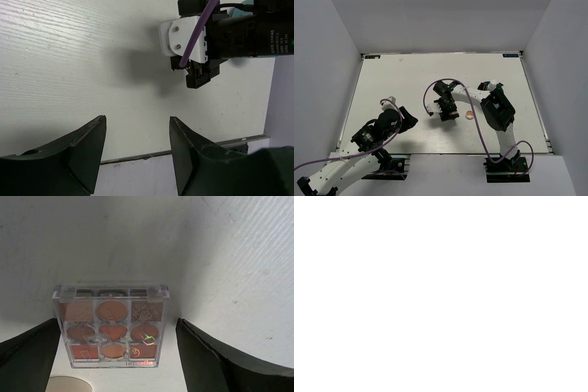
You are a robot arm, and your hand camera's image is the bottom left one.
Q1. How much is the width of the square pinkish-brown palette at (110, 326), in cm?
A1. approximately 6.7 cm

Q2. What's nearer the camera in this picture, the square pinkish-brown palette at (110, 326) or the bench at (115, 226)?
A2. the bench

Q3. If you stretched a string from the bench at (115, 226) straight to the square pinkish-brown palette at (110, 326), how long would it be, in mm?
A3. approximately 65 mm

